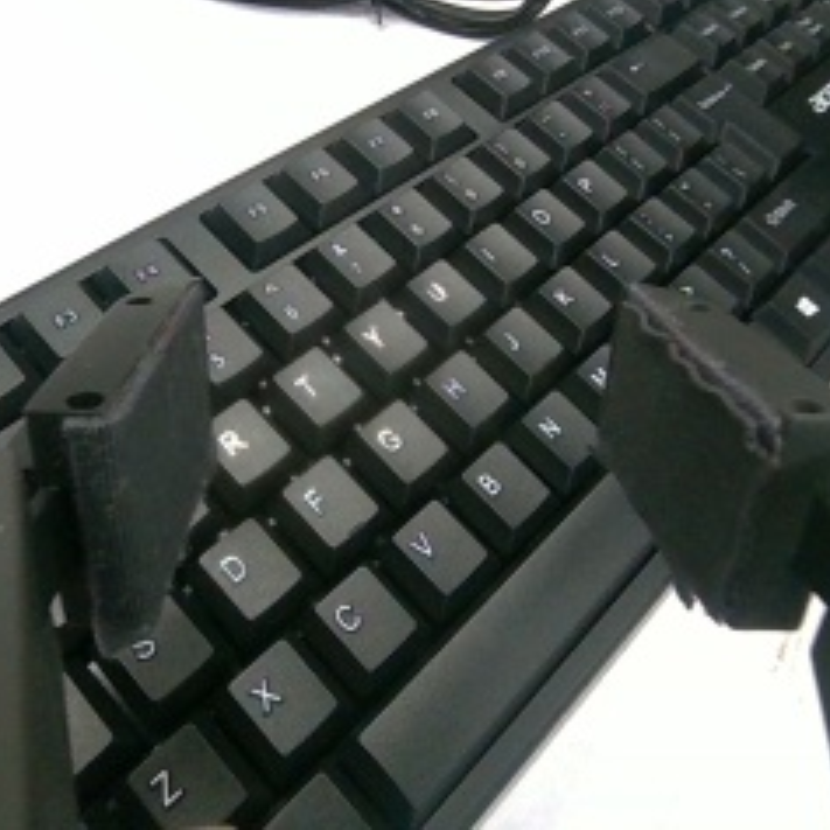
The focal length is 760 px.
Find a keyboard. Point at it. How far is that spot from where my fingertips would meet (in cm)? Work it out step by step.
Where the fingertips would meet: pixel (391, 376), depth ≈ 10.8 cm
Keyboard: pixel (719, 145), depth ≈ 20.6 cm
Forward = object depth − fingertip depth = 20.6 − 10.8 = 9.8 cm
Right of the fingertips ≈ 9.4 cm
Down from the fingertips ≈ -6.7 cm
Total distance = √(forward² + right² + down²) = √(9.8² + 9.4² + (-6.7)²) = 15.1 cm
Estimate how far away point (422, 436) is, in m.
0.146
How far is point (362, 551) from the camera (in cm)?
13.8
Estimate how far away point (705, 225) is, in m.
0.191
